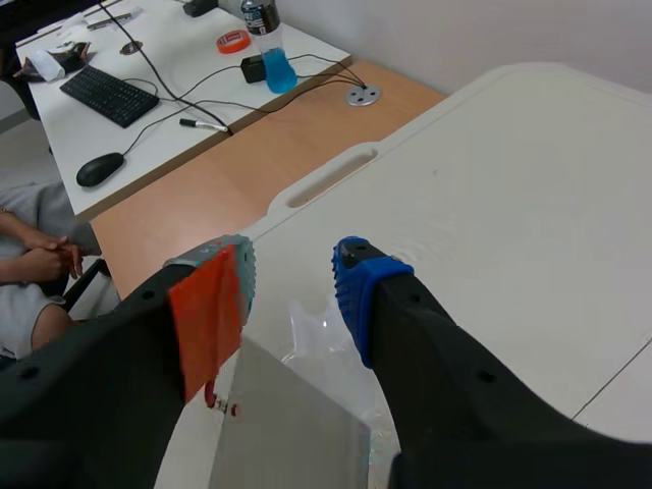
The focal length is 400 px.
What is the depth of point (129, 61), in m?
1.147
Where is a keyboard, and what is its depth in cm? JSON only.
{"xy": [118, 101], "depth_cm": 98.6}
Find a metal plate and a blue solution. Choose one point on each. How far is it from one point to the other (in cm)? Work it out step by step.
Metal plate: at (359, 97), depth ≈ 83.2 cm
Blue solution: at (281, 76), depth ≈ 87.6 cm
Offset in the image plane ≈ 17.8 cm
Depth offset = 87.6 - 83.2 = 4.4 cm
Straight-line distance = sqrt(offset in the image plane^2 + depth offset^2) = sqrt(17.8^2 + 4.4^2) = 18.3 cm
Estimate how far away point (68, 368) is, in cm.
6.5
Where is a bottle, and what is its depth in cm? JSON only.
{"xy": [261, 14], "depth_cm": 76.3}
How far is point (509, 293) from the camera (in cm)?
28.2
